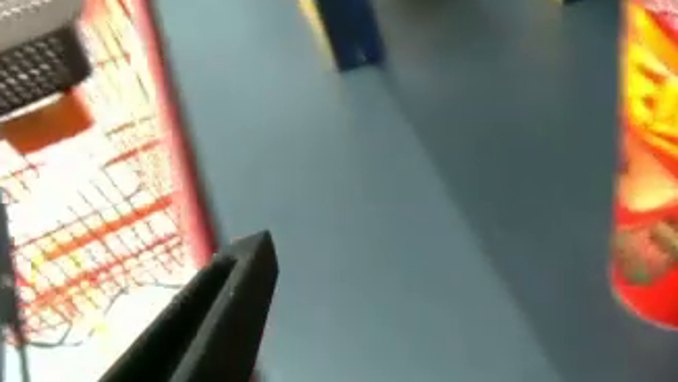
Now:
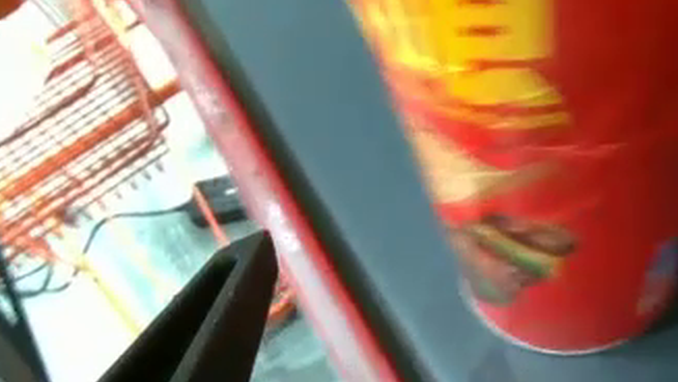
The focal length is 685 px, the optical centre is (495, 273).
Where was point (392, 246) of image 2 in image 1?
out of view
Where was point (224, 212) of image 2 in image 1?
hidden
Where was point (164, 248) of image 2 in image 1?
hidden
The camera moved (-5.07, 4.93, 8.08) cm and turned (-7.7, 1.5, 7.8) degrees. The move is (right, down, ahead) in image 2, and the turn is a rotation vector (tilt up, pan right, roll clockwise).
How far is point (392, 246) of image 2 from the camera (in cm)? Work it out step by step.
In image 1: out of view, so can't triangulate
Depth by eye ≈ 23.4 cm
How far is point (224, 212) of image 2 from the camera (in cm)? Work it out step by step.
In image 1: hidden, so can't triangulate
Depth by eye ≈ 130.0 cm
